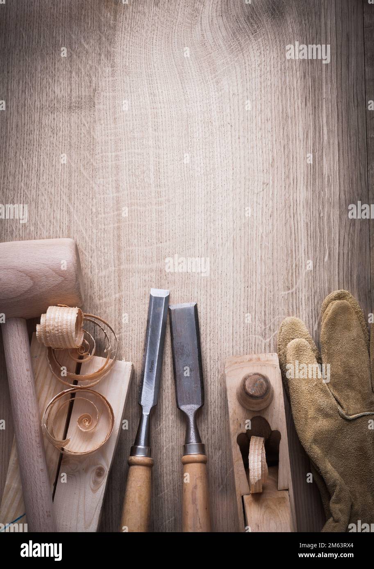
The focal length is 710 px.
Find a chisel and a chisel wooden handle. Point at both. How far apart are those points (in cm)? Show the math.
Chisel: at (147, 401), depth: about 63.9 cm
Chisel wooden handle: at (195, 494), depth: about 60.9 cm
Gap across the image: about 8.6 cm
Depth gap = 63.9 - 60.9 = 3.0 cm
Straight-line distance = sqrt(gap across the image^2 + depth gap^2) = sqrt(8.6^2 + 3.0^2) = 9.1 cm
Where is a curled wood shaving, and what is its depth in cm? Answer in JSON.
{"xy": [85, 355], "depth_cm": 63.8}
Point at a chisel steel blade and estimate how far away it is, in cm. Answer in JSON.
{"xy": [151, 368], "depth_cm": 64.2}
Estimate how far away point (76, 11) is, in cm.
67.9
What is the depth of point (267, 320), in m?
0.662
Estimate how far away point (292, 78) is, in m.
0.678
